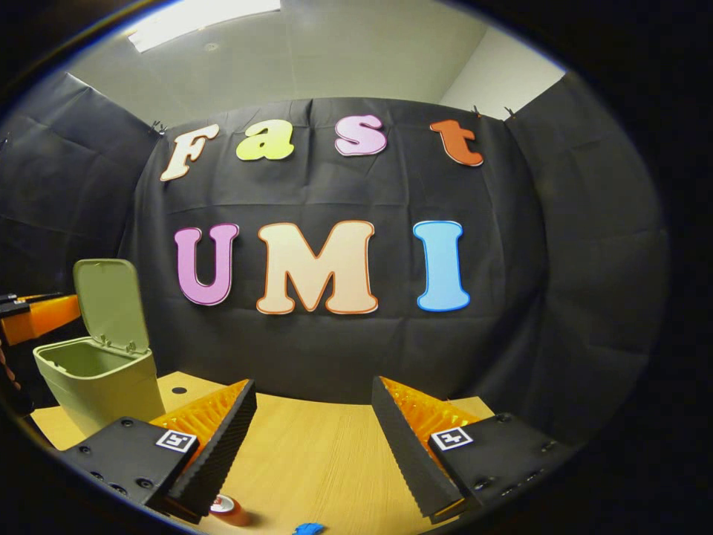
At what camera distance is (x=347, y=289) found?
0.697 meters

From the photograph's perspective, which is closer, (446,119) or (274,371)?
(274,371)

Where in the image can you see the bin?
(101, 390)

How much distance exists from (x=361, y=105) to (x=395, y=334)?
1.043 m

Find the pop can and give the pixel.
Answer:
[226, 508]

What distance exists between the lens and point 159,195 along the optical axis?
73.1cm

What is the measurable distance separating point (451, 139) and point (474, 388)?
1064mm

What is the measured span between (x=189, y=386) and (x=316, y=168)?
1.008m

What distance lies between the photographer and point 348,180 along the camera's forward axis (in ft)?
2.467

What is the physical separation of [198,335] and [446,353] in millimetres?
853

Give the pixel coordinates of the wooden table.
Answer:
[316,452]

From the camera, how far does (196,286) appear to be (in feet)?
2.242

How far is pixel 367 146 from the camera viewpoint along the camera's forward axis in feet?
2.533

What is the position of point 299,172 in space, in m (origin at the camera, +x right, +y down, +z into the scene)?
(-0.188, -0.385, 0.752)

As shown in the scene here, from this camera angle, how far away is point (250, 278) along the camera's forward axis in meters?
0.697

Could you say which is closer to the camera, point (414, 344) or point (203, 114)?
point (414, 344)

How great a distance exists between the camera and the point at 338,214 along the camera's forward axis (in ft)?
2.406

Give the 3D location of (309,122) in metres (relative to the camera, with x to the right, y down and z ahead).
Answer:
(-0.163, -0.682, 0.790)

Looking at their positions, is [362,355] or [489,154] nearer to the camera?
[362,355]

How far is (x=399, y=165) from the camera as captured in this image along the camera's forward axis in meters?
0.758
